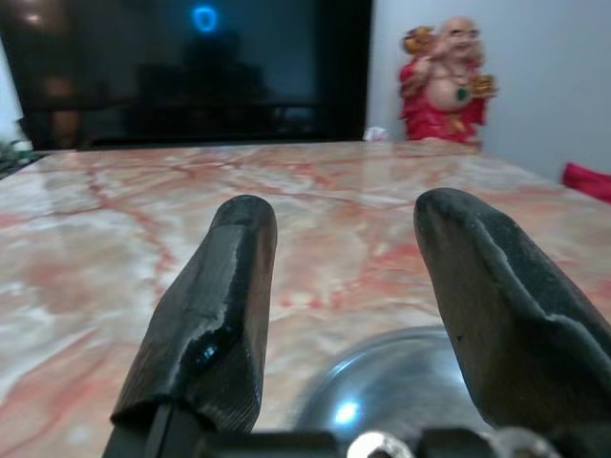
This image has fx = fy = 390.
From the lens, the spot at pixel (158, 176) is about 0.63 m away.
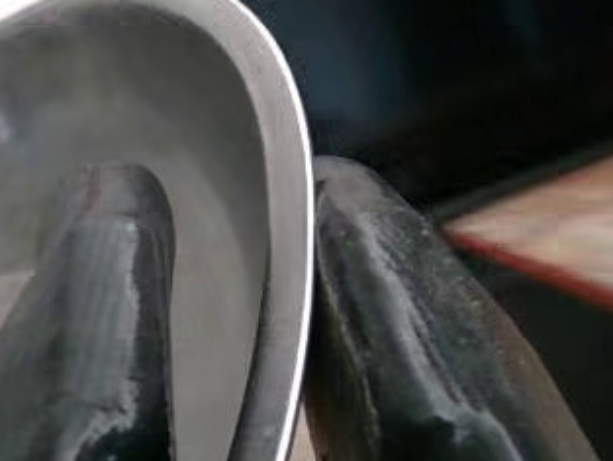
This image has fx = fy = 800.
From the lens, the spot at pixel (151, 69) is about 0.15 m away.
